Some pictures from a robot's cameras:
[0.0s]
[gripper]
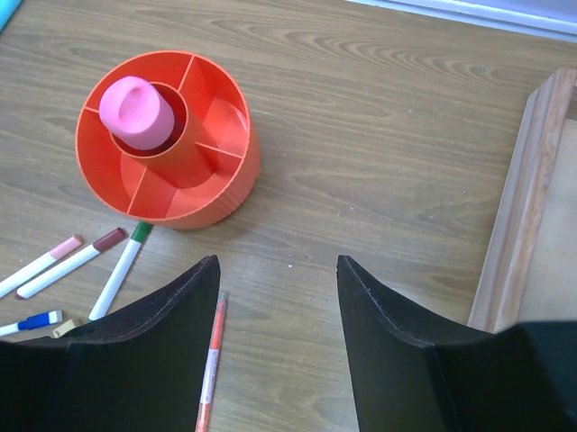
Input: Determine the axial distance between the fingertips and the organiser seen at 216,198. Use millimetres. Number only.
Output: 112
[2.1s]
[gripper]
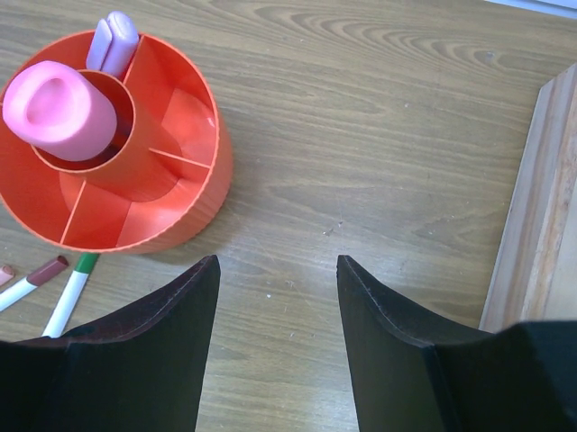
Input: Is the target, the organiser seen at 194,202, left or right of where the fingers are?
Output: left
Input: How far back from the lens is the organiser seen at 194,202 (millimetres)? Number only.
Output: 215
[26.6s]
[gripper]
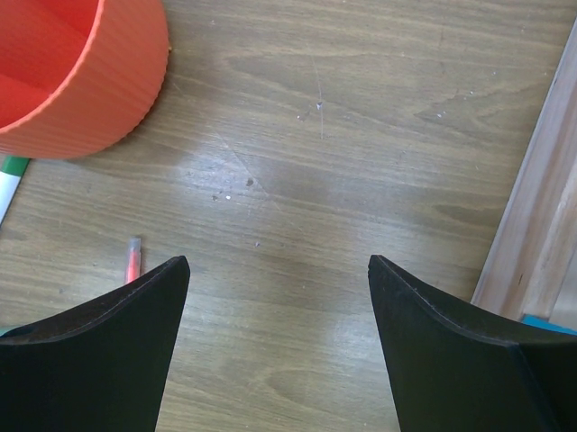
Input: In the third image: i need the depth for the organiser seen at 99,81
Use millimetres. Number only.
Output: 166
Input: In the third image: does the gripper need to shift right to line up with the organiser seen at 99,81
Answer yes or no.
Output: No.
